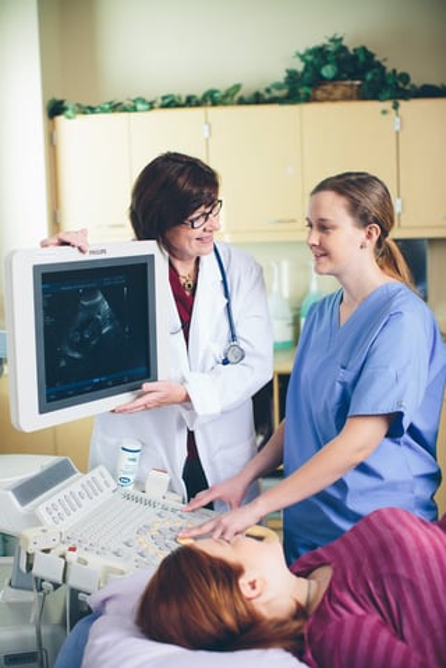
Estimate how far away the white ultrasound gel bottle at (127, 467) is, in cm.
185.8
